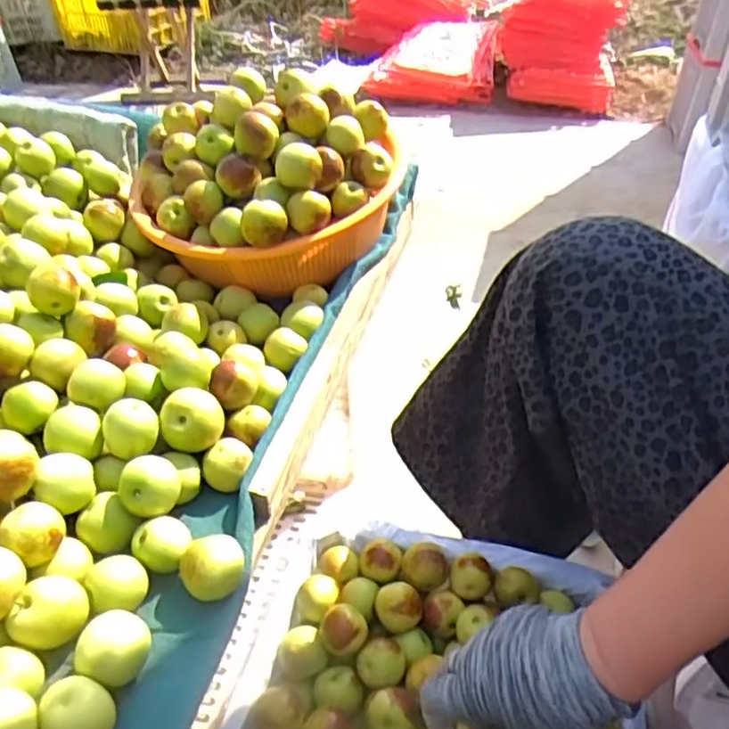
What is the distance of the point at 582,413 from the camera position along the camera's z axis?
45.8cm

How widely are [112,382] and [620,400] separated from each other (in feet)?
1.118

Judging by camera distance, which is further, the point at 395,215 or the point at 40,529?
the point at 395,215

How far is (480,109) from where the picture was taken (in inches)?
85.50

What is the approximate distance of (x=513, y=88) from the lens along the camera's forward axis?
6.949 feet

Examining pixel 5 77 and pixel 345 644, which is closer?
pixel 345 644

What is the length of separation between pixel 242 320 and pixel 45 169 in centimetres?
26.6

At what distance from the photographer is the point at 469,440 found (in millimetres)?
626

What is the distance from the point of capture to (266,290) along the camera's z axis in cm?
61.4

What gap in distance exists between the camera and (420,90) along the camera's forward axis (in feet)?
7.287

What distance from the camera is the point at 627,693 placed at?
0.355m

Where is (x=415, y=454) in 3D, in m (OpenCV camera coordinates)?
(0.052, 0.092, 0.667)

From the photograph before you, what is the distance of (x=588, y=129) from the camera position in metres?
2.035

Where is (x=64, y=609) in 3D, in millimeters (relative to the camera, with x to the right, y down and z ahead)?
(-164, 134, 361)

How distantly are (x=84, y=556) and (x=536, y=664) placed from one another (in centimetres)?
27.6

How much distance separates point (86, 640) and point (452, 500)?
382 mm

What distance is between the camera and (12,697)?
1.050ft

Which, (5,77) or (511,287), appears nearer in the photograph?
(511,287)

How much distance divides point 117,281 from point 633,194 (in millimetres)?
1443

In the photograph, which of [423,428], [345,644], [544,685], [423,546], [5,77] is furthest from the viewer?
[5,77]

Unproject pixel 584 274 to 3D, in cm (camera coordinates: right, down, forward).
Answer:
(15.0, -6.2, 44.9)

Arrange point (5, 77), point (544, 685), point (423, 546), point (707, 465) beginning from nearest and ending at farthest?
1. point (544, 685)
2. point (707, 465)
3. point (423, 546)
4. point (5, 77)

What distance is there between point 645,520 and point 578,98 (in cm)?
196.6
